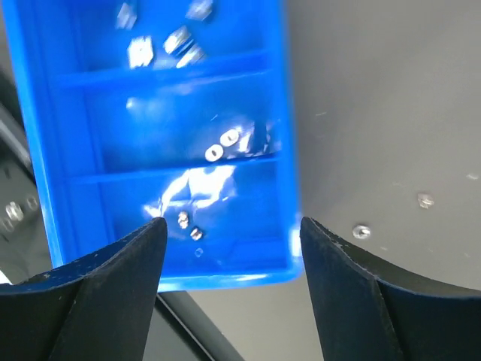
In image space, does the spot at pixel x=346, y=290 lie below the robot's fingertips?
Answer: Yes
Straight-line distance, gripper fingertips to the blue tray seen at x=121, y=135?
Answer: Approx. 20.1 cm
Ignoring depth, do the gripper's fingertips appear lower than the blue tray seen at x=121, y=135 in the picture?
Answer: Yes
